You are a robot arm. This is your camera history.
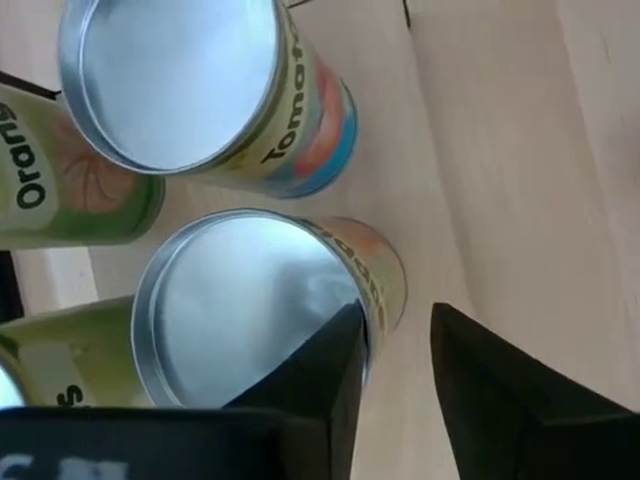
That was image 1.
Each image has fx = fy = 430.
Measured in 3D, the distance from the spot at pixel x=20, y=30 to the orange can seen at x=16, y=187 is 9 inches.
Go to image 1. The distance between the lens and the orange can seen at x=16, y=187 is 6 inches.
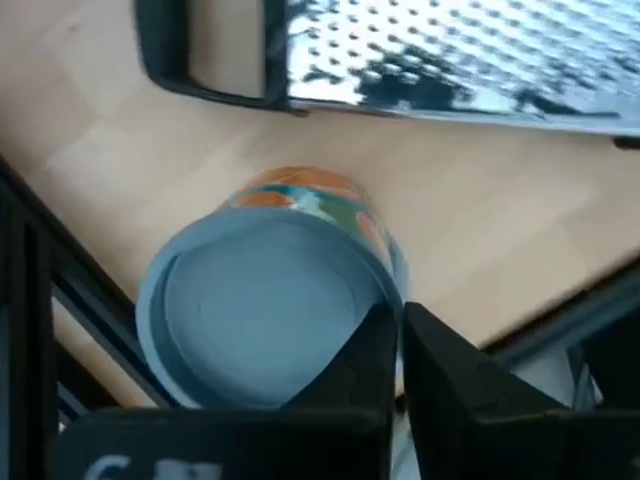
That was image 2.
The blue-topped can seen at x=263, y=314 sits 5 inches from the camera.
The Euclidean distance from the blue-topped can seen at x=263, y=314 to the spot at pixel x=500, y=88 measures 5 inches.
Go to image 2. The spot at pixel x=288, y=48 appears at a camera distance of 7 inches.
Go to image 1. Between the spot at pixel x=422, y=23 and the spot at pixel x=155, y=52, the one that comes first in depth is the spot at pixel x=155, y=52.
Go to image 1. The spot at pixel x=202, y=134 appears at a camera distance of 5 inches.
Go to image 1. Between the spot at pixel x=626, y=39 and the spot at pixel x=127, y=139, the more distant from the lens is the spot at pixel x=626, y=39.
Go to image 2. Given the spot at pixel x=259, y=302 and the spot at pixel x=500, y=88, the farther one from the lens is the spot at pixel x=500, y=88.
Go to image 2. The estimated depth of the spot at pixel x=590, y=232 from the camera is 10 inches.
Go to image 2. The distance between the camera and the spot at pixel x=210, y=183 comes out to 9 inches.
